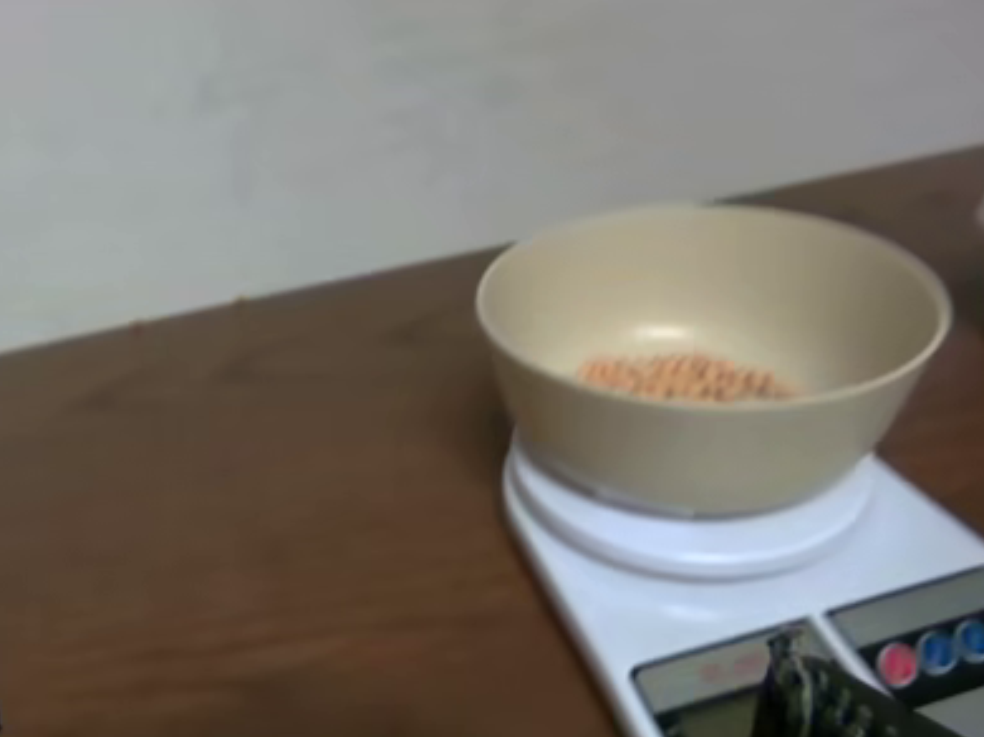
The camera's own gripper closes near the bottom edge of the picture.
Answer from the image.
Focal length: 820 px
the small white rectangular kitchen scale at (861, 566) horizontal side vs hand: right
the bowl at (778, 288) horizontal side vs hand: right
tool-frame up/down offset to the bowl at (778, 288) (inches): 1.5 down
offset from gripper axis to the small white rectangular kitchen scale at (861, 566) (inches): 6.8 right, then 4.1 down
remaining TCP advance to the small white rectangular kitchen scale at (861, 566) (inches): 6.5
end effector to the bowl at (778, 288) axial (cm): 27.6
